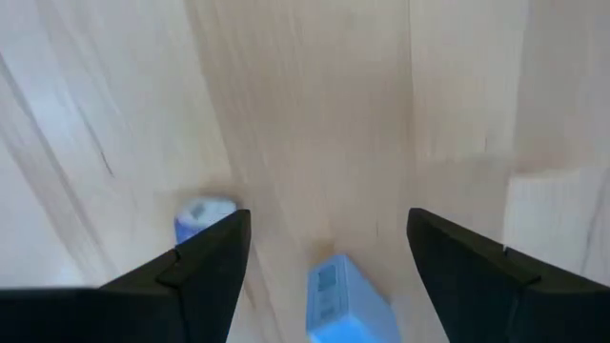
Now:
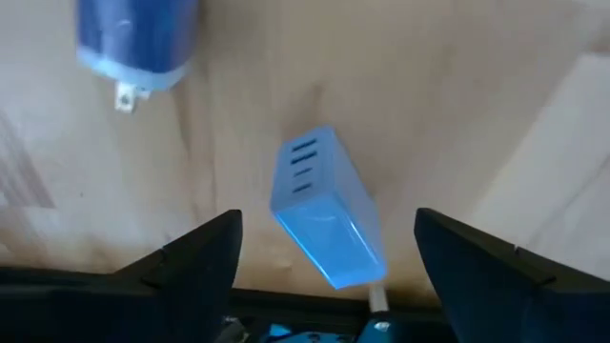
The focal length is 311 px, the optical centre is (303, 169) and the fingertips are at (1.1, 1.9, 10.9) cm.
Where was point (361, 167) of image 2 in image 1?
[377, 279]
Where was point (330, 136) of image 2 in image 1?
[344, 262]
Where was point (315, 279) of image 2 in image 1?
out of view
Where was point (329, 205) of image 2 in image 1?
[352, 325]
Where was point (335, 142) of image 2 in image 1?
[349, 267]
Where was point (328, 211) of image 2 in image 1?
[352, 332]
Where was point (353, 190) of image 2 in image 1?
[370, 307]
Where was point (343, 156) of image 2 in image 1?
[359, 277]
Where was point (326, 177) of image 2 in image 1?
[345, 302]
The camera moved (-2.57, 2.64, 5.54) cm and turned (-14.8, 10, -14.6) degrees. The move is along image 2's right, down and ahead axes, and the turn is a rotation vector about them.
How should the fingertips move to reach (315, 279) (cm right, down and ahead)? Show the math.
In image 1: out of view, so can't triangulate
Depth by eye ≈ 21.2 cm
Right of the camera = (x - centre x) * depth / focal length = (315 - 303) * 21.2 / 311 = 0.8 cm
Down from the camera = (y - centre y) * depth / focal length = (279 - 169) * 21.2 / 311 = 7.5 cm
Offset = (right, down, depth) - fingertips = (0.8, 7.5, 21.2) - (1.1, 1.9, 10.9) = (-0.3, 5.6, 10.3) cm
Is that point where the fingertips would close? no
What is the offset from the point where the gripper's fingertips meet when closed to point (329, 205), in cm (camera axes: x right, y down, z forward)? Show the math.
In image 1: (352, 325)
Lens distortion: small
With the camera's turn undone = (352, 325) rotated by (14.8, -10, 14.6) degrees = (268, 234)
Disparity in x = 268 - 329 = -61 px
Pixels from centre = 268 - 303 = -35 px
Depth = (focal length * move right - pixels from centre * move ahead) / disparity = (311 * (-2.57) - (-35) * 5.54) / (-61) = (-799.27 - (-193.9)) / (-61) = -605.37 / (-61) = 9.9 cm
Right of the camera = (x - centre x) * depth / focal length = (329 - 303) * 9.9 / 311 = 0.8 cm
Down from the camera = (y - centre y) * depth / focal length = (205 - 169) * 9.9 / 311 = 1.1 cm
Offset = (right, down, depth) - fingertips = (0.8, 1.1, 9.9) - (1.1, 1.9, 10.9) = (-0.3, -0.8, -1.0) cm
Is that point where the fingertips would close? maybe
